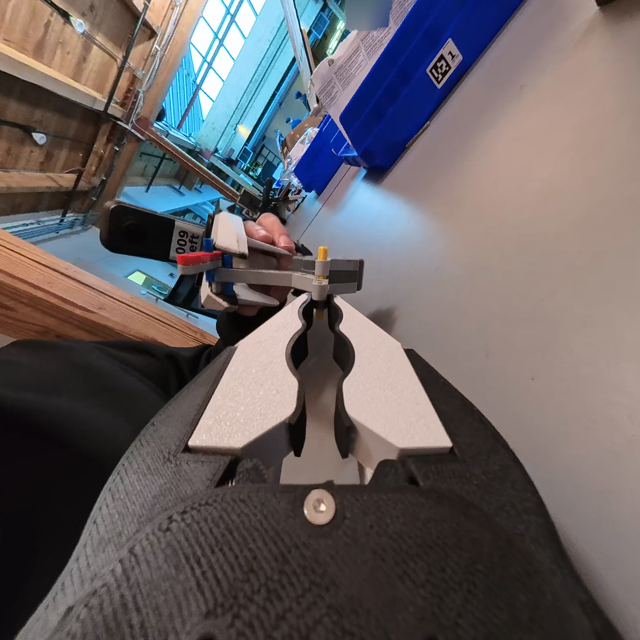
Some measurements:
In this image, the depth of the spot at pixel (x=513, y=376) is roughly 0.120 m.
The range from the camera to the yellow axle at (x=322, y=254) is 0.140 m.
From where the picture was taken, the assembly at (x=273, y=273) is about 0.153 m away.
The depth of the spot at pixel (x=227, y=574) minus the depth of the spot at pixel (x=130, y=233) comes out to -0.197 m.
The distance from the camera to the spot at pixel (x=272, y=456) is 0.071 m.
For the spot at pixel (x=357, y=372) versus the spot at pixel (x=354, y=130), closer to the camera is the spot at pixel (x=357, y=372).
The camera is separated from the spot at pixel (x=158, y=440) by 0.064 m.
